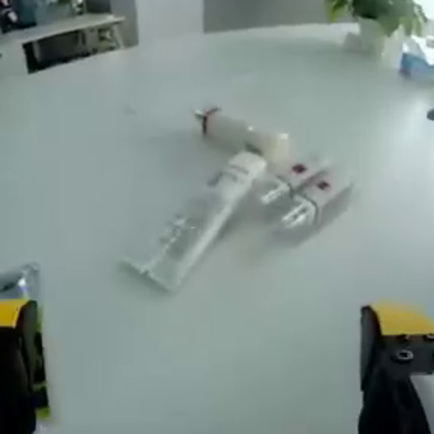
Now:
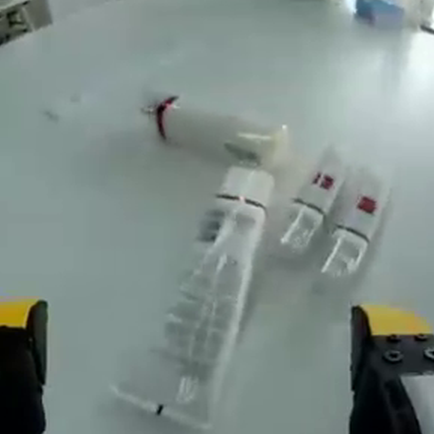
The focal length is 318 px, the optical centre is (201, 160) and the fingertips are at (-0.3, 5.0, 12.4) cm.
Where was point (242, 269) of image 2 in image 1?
[225, 203]
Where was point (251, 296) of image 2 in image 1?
[228, 225]
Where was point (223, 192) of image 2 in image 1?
[228, 164]
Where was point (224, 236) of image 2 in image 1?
[219, 183]
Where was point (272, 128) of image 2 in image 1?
[275, 132]
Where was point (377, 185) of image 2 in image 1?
[338, 176]
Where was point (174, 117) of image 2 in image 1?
[214, 121]
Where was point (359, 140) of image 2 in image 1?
[349, 157]
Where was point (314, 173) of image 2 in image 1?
[296, 164]
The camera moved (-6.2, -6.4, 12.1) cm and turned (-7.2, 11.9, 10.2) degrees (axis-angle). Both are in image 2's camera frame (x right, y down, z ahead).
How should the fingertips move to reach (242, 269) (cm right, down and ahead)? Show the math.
In image 1: (225, 203)
Lens distortion: small
Corrected for the turn = (225, 203) rotated by (7.2, -11.9, -10.2) degrees = (163, 164)
Shift in y = 164 - 269 = -105 px
Pixels from centre = 164 - 160 = 4 px
Depth = (focal length * move down - pixels from centre * move ahead) / shift = (318 * (-6.4) - 4 * 12.1) / (-105) = (-2035.2 - 48.4) / (-105) = -2083.6 / (-105) = 19.8 cm
Right of the camera ~ 2.7 cm
Down from the camera ~ 7.1 cm
From the fingertips = (right, down, depth) - fingertips = (2.7, 7.1, 19.8) - (-0.3, 5.0, 12.4) = (3.0, 2.1, 7.4) cm
Would closing now pinch that exact spot? no
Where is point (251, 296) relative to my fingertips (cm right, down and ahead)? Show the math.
In image 1: (228, 225)
Lens distortion: too large to triangulate
Depth by eye ~ 19.6 cm
Right of the camera ~ 3.3 cm
Down from the camera ~ 9.0 cm
From the fingertips = (right, down, depth) - fingertips = (3.3, 9.0, 19.6) - (-0.3, 5.0, 12.4) = (3.6, 4.0, 7.2) cm
Would closing now pinch that exact spot? no
